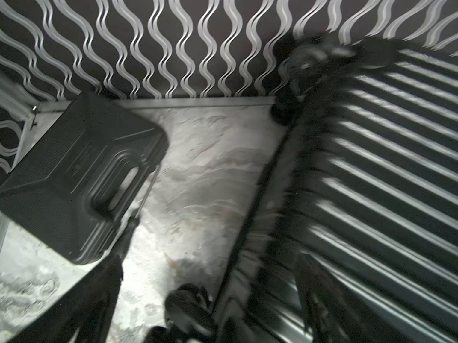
* **sideways offset of the smaller flat black plastic case located at column 82, row 177 from fingertips:** 20.2 cm left
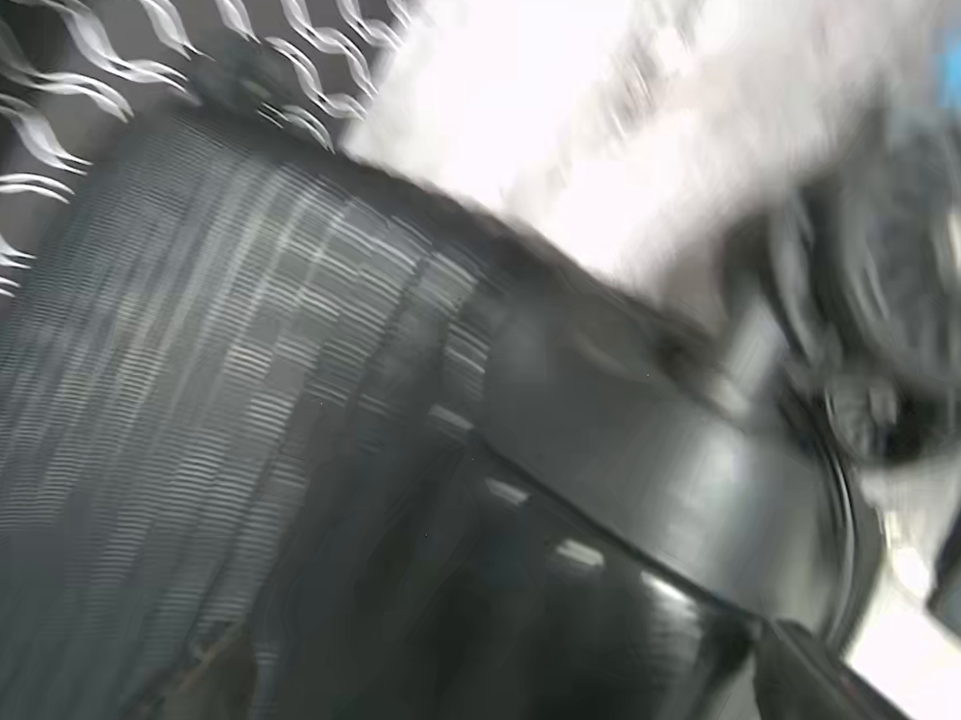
* **sideways offset of the shell located at column 237, row 387 from fingertips:** 9.8 cm left
